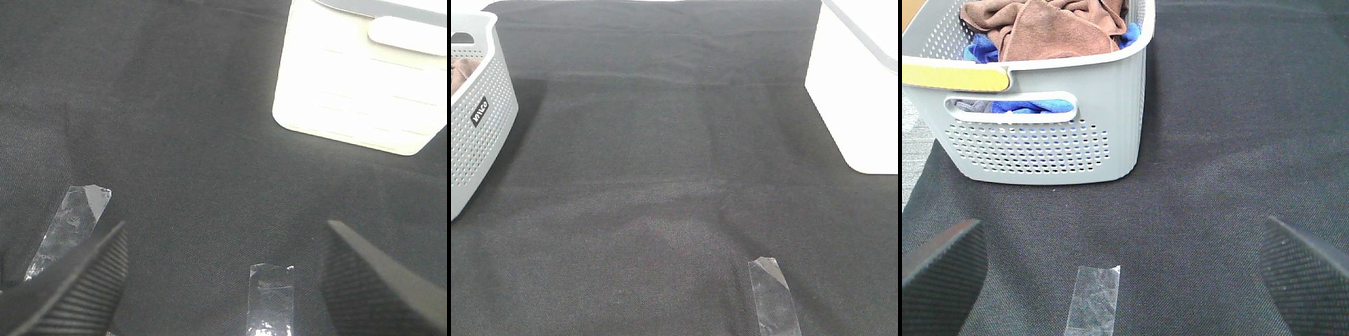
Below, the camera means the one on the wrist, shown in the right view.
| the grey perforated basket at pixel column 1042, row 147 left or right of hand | left |
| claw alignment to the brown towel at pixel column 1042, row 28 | left: 10.2cm, up: 6.3cm |
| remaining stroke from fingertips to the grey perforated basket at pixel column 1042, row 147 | 24.2cm |
